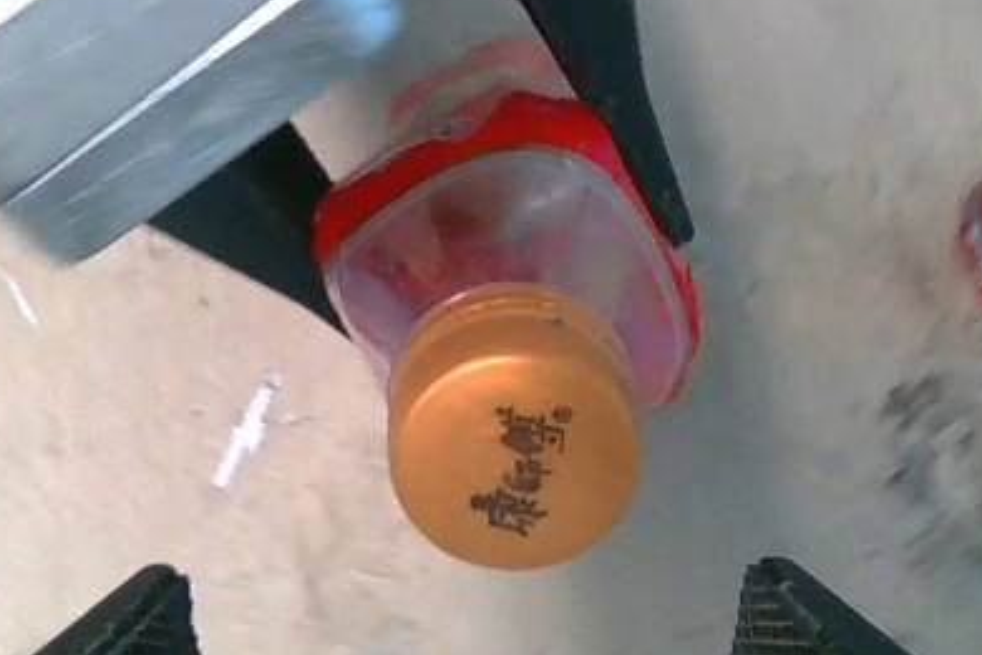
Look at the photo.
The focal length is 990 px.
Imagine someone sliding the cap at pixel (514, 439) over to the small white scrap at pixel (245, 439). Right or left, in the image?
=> left
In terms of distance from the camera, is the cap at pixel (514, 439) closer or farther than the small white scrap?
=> closer
